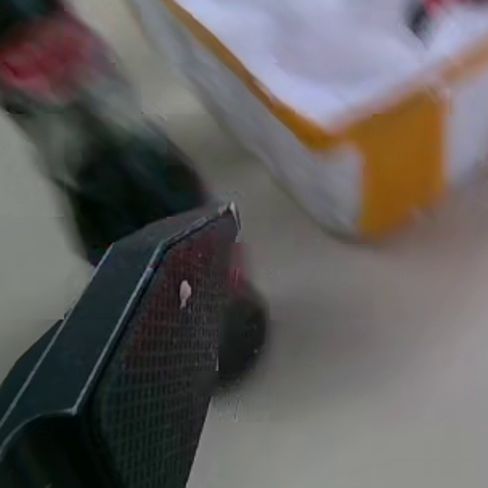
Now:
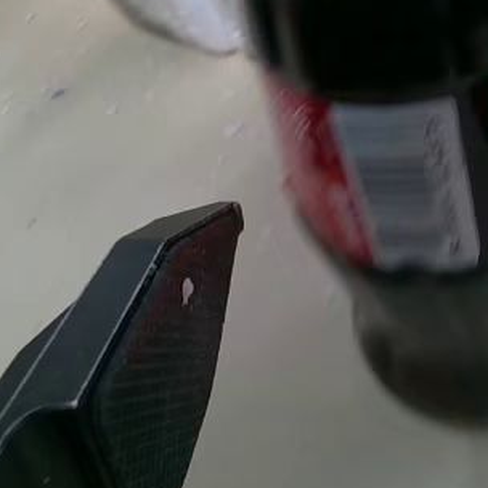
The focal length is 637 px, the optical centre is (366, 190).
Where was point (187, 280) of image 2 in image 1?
on the gripper
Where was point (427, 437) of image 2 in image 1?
hidden
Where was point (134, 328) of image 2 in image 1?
on the gripper
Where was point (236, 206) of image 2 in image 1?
on the gripper
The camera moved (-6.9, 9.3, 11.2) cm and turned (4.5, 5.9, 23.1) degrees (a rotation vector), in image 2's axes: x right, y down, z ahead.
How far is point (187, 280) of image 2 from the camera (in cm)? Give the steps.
Match in image 1: it moves with the camera, so can't triangulate
Depth ≈ 7.9 cm
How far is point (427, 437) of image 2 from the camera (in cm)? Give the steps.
Match in image 1: hidden, so can't triangulate
Depth ≈ 15.5 cm
